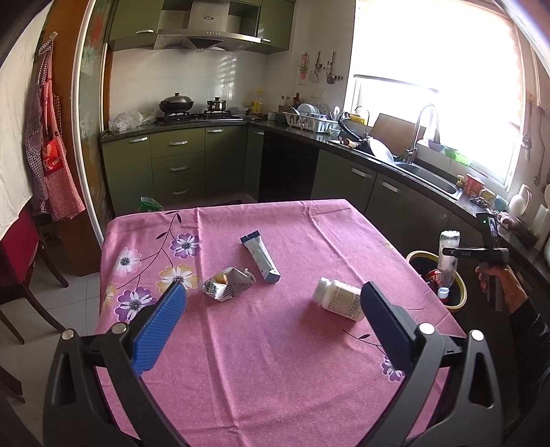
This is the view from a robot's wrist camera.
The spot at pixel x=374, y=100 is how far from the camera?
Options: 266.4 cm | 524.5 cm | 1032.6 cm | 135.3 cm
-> 135.3 cm
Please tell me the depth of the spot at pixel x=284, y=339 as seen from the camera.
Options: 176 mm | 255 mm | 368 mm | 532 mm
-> 255 mm
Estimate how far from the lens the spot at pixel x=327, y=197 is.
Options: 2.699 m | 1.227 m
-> 1.227 m
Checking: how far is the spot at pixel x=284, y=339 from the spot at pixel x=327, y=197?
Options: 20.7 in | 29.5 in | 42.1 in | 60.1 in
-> 42.1 in
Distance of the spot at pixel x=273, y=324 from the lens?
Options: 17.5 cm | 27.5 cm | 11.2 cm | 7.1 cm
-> 27.5 cm
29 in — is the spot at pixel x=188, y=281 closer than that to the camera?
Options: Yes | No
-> Yes
